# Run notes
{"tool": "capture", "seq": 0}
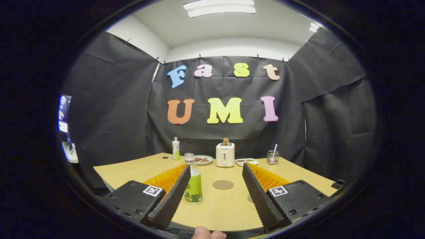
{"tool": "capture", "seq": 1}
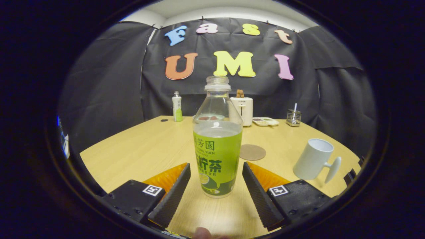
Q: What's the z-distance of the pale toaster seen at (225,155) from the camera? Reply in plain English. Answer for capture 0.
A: The camera is 659 mm from the pale toaster seen at (225,155).
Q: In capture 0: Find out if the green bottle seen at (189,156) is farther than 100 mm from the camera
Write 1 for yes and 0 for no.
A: 1
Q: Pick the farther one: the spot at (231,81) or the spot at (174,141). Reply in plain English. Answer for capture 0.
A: The spot at (231,81) is further away.
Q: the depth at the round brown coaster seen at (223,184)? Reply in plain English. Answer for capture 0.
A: About 398 mm.
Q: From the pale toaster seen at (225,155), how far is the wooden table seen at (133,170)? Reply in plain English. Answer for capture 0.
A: They're about 590 mm apart.
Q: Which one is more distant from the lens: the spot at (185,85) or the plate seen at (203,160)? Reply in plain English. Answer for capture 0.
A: That's the spot at (185,85).
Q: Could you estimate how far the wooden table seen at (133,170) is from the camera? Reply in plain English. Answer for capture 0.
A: It's 393 mm away.
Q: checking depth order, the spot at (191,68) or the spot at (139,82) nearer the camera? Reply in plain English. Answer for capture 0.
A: That's the spot at (139,82).
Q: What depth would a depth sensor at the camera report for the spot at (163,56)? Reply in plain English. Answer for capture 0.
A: About 1476 mm from the camera.
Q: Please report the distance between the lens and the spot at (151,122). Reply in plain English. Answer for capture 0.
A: The depth is 1059 mm.
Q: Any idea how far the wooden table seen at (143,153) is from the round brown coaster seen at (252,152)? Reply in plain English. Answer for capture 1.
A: Somewhere around 353 mm.
